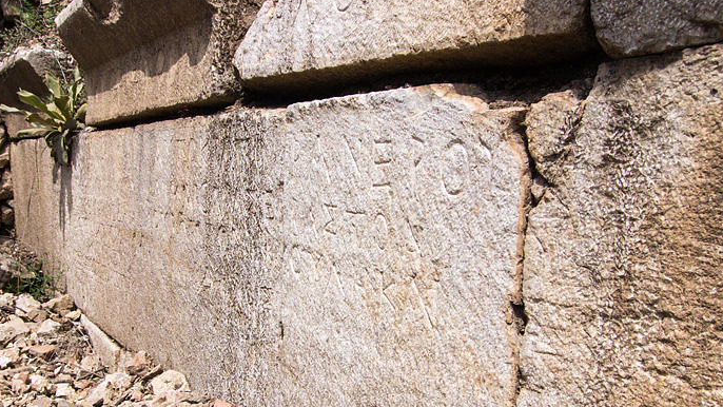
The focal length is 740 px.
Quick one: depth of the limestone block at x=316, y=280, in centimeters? 181.3 cm from the camera.
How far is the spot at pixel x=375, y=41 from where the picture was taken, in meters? 1.620 m or so.
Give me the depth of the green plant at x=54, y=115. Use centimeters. The depth is 340.6 cm.
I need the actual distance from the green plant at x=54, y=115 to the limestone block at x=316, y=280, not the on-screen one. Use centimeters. About 213.6 cm.
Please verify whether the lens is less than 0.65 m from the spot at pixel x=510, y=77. No.
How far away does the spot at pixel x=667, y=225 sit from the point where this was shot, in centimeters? 121.3 cm.
